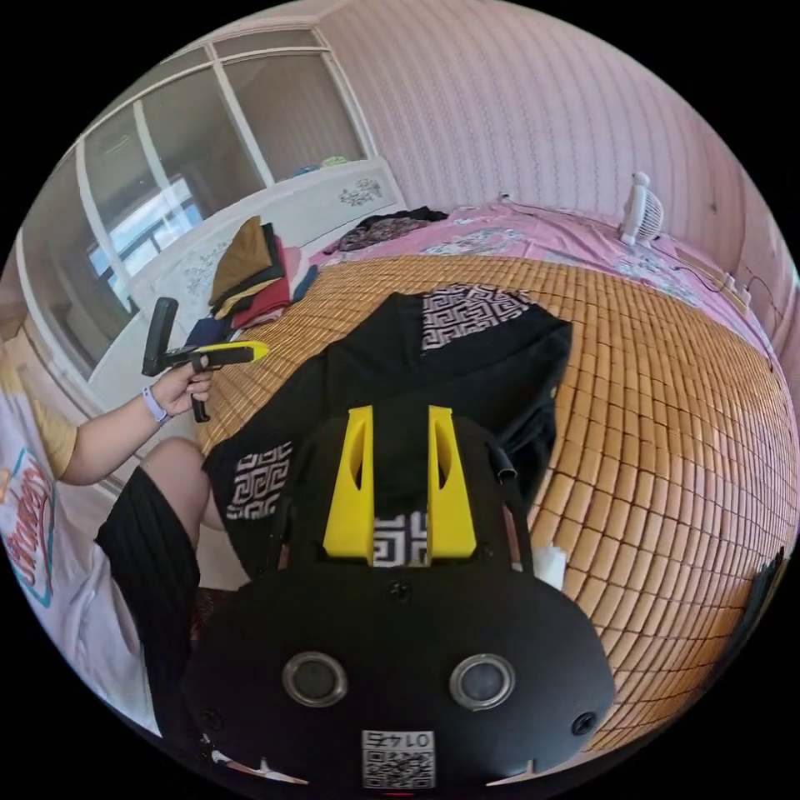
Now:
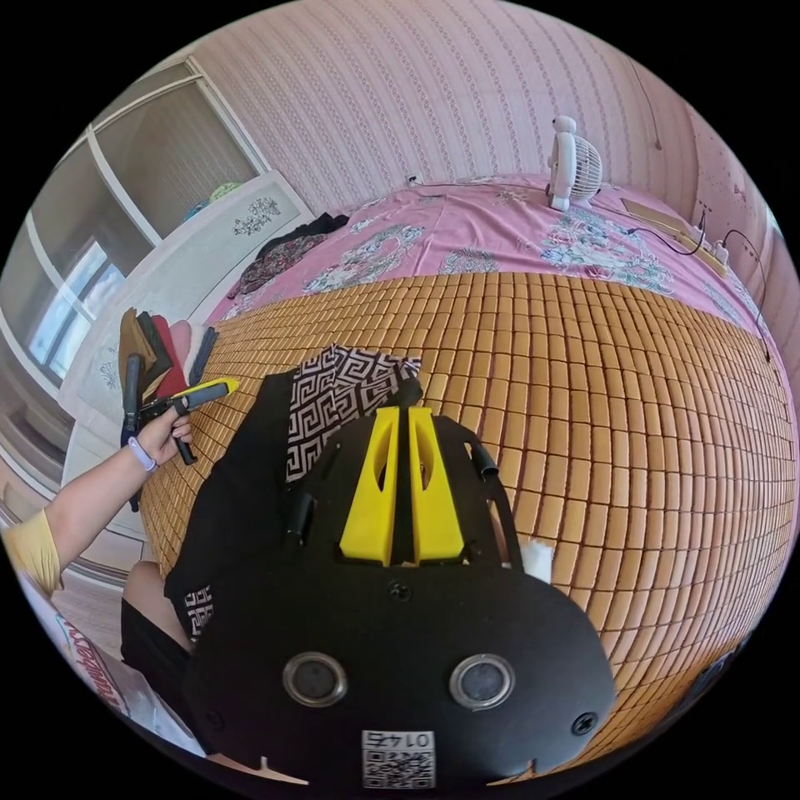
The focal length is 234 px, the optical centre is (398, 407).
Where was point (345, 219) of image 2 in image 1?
[444, 215]
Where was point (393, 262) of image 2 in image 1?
[504, 248]
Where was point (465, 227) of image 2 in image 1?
[556, 239]
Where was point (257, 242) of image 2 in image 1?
[358, 214]
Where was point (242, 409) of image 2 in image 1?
[371, 311]
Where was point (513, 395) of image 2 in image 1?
[601, 323]
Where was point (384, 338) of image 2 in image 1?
[509, 284]
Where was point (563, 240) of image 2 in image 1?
[627, 262]
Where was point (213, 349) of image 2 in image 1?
[313, 285]
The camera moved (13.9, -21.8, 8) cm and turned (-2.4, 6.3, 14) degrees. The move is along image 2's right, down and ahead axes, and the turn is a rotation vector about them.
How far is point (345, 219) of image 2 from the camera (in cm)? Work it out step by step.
In image 1: (444, 215)
Lens distortion: too large to triangulate
Estimated depth ≈ 93.9 cm
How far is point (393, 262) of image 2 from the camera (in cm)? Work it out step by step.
In image 1: (504, 248)
Lens distortion: too large to triangulate
Estimated depth ≈ 49.6 cm
